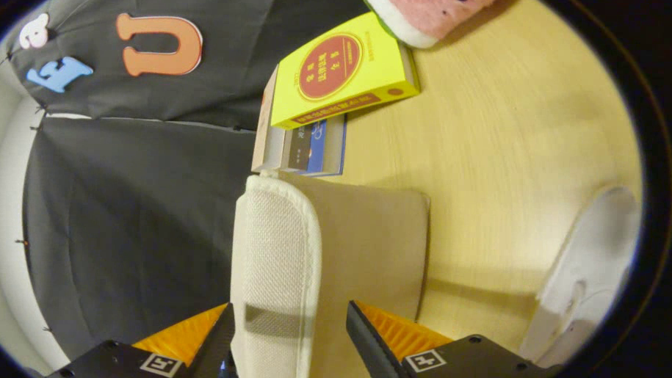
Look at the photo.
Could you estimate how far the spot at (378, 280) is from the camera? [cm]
Roughly 17.7 cm.

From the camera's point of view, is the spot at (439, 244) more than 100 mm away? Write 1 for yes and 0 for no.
1

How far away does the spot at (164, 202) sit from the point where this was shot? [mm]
Around 784 mm.

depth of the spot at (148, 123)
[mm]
About 764 mm from the camera.

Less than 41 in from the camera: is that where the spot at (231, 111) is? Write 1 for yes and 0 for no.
1

